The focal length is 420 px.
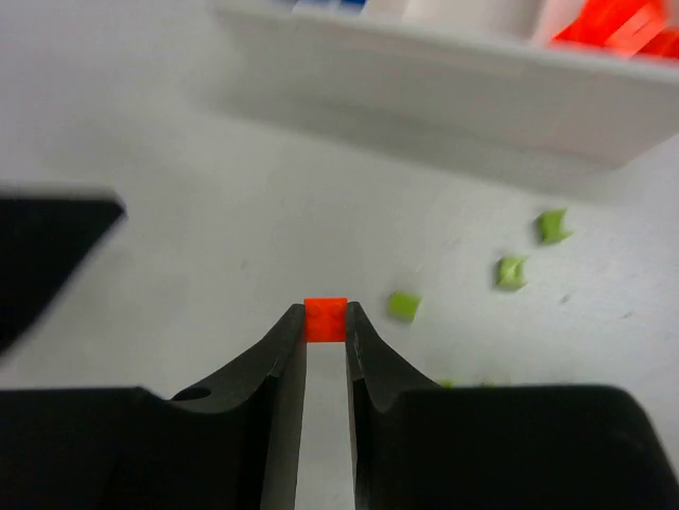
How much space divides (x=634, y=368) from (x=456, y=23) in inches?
9.30

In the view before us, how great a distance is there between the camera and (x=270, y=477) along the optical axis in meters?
0.07

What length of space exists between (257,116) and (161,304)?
5.81 inches

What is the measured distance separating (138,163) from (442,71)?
231mm

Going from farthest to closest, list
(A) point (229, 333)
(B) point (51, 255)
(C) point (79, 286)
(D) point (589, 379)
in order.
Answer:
1. (C) point (79, 286)
2. (A) point (229, 333)
3. (D) point (589, 379)
4. (B) point (51, 255)

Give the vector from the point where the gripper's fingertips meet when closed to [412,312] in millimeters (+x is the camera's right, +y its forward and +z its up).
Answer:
(45, 89, -12)

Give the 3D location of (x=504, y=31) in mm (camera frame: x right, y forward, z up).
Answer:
(106, 269, 147)

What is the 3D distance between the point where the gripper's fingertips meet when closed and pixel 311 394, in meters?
0.12

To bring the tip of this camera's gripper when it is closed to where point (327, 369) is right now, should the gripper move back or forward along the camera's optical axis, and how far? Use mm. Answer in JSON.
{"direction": "forward", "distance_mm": 106}

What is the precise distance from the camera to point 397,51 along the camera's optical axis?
0.19m

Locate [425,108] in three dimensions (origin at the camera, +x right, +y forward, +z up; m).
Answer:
(0.048, 0.239, 0.085)

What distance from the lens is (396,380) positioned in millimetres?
80

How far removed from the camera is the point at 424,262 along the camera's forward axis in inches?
10.09

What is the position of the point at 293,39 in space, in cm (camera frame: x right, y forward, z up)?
(-2.4, 21.1, 11.0)

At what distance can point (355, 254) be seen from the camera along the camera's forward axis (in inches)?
10.46

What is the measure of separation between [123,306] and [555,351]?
0.28 m

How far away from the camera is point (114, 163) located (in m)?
0.32

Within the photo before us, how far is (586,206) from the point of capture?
9.61 inches

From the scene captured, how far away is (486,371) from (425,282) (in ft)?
0.20

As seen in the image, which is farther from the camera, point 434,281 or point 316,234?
point 316,234

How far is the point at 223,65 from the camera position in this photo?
0.31 metres

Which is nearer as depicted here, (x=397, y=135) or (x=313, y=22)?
(x=313, y=22)

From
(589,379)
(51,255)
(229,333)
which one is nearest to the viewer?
(51,255)

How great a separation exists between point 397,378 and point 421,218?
19.1 cm

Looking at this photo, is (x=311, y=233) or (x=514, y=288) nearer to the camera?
(x=514, y=288)

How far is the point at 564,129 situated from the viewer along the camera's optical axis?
213 millimetres

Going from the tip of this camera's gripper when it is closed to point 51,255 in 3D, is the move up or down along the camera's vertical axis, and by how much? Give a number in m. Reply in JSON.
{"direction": "up", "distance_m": 0.020}
